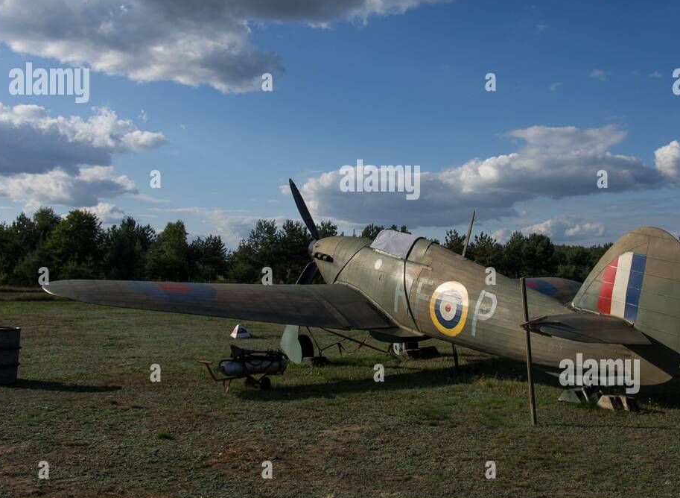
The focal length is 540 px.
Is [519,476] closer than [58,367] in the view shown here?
Yes

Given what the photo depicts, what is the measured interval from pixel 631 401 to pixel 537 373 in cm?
303

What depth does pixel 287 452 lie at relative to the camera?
19.5 ft

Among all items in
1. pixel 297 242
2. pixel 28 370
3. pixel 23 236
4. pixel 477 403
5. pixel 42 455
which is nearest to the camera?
pixel 42 455

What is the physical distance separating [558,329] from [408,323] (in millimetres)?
4680

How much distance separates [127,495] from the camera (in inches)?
187

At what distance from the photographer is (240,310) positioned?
967cm

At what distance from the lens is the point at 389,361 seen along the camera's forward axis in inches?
479

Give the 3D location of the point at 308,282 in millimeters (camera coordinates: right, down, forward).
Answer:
(-818, 903, 14691)

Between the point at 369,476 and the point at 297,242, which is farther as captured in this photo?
the point at 297,242

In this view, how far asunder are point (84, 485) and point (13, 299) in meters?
28.6

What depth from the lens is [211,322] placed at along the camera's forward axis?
2208 centimetres

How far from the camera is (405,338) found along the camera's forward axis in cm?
1096

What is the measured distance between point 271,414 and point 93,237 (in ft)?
166

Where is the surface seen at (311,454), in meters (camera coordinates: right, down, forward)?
(-0.28, 2.17, 5.87)

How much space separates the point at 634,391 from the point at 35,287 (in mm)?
45016

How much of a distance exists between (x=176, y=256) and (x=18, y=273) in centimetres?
1178

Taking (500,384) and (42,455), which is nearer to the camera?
(42,455)

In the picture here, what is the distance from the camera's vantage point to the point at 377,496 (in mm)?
4714

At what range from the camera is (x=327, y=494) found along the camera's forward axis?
4741 millimetres

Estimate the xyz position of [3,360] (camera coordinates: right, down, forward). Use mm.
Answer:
(-5273, 1733, 8999)

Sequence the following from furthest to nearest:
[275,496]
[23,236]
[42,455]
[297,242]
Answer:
[23,236] > [297,242] > [42,455] > [275,496]

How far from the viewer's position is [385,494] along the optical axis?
4740mm
